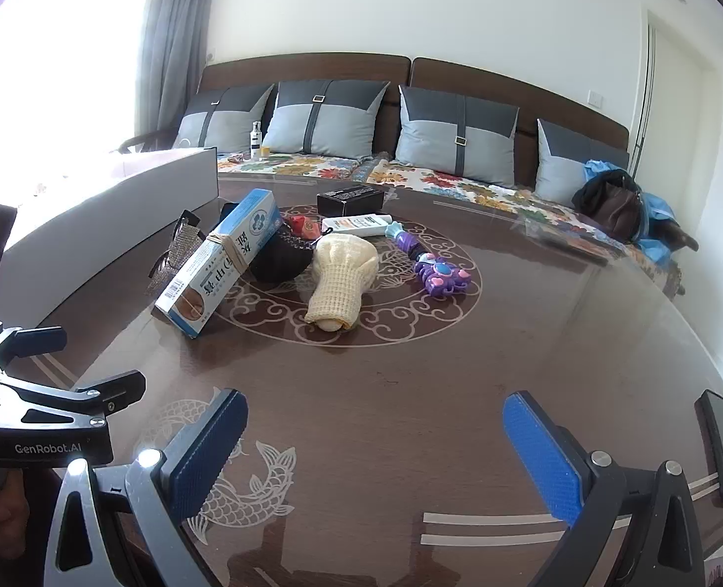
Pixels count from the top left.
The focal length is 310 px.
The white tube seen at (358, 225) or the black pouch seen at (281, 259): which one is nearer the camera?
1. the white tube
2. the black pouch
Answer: 2.
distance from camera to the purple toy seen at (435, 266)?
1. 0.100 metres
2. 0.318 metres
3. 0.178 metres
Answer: 2.
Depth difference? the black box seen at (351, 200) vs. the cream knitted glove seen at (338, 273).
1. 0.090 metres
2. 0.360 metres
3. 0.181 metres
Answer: 3.
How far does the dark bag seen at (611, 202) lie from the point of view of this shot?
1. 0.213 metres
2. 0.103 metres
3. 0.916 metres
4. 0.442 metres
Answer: 3.
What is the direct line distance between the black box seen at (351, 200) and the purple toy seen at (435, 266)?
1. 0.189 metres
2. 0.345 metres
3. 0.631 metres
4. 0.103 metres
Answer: 1.
